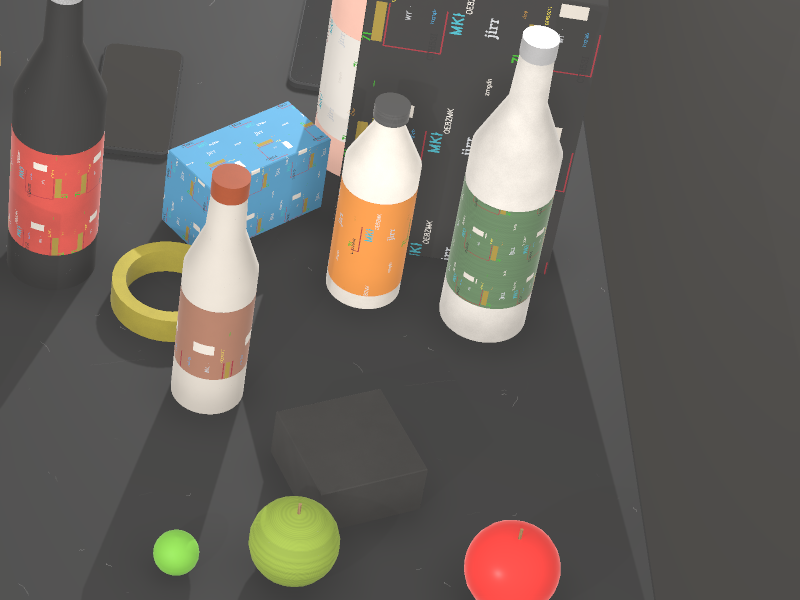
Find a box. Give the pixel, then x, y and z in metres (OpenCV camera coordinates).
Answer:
(271, 160), at (-0.111, -0.121, 2.176)

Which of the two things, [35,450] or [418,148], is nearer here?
[35,450]

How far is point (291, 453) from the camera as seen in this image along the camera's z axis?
1.989 meters

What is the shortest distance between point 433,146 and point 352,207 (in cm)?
9.7

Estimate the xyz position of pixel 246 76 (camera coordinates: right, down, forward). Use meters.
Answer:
(-0.146, -0.212, 2.387)

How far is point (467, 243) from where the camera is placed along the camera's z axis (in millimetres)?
2103

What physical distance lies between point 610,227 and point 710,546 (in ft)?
2.419

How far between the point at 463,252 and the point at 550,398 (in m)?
0.144

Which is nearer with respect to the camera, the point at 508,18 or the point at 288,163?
the point at 508,18

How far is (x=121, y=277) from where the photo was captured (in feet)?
6.976

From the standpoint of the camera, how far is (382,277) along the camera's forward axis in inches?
84.72

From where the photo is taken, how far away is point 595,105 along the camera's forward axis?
348.8 cm

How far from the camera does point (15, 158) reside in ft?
6.766

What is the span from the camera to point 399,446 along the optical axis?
1.993m

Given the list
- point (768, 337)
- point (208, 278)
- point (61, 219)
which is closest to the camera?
point (208, 278)

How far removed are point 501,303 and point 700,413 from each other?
2.275ft

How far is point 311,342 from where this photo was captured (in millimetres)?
2134

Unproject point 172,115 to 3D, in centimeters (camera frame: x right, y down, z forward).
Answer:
(-21.0, -17.0, 231.7)
